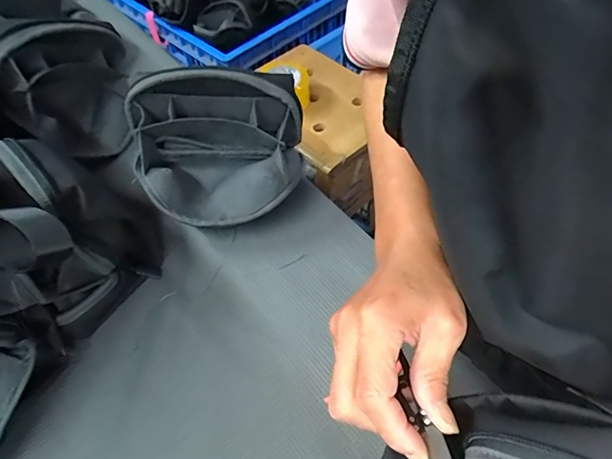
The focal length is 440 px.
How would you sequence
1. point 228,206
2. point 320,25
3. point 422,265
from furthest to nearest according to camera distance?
point 320,25 > point 228,206 > point 422,265

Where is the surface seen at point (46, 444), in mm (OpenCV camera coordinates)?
(-203, 169, 348)

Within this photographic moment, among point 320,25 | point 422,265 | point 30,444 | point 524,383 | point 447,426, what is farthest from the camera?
point 320,25

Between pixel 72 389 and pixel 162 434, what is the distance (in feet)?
0.276

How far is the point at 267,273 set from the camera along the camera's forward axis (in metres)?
0.433

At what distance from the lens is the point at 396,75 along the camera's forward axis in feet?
0.642

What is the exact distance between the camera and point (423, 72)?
18.9 cm

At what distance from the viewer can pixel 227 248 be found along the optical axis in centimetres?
44.8

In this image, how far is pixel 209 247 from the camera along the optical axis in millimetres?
452

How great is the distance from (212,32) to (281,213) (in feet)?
2.884

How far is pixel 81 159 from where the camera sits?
50.4 cm

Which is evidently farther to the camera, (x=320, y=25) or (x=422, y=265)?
(x=320, y=25)

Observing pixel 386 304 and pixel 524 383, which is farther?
pixel 524 383

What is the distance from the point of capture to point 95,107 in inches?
21.14

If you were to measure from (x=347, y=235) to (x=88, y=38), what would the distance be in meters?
0.376

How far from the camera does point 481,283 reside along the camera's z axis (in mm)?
236

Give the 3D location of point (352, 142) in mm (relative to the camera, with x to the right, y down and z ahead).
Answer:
(90, -168, 853)

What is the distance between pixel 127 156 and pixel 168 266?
181 mm

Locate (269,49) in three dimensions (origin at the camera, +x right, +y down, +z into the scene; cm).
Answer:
(-9.9, -49.4, 121.8)

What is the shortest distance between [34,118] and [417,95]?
43.9 cm

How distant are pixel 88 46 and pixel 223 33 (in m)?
0.694

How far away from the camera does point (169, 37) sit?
4.147ft
